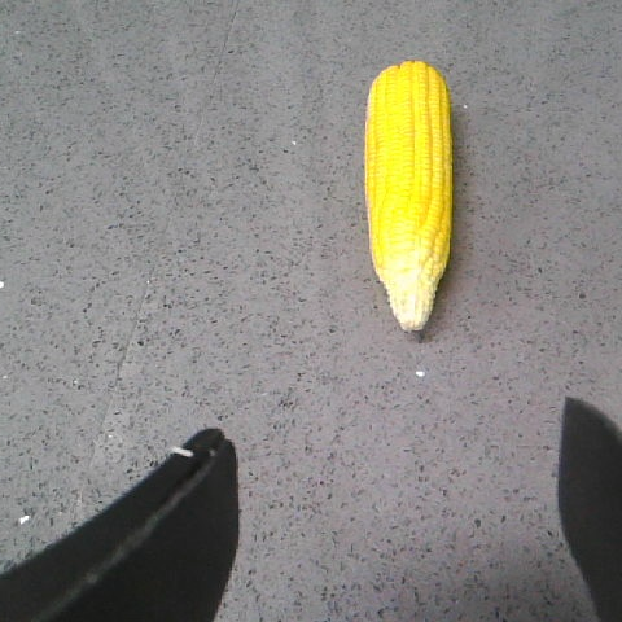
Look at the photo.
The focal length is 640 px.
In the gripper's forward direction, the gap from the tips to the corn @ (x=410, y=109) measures 28.3cm.
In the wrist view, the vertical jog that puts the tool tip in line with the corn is 4.2cm up.
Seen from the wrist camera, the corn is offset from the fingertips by 0.6cm to the right.
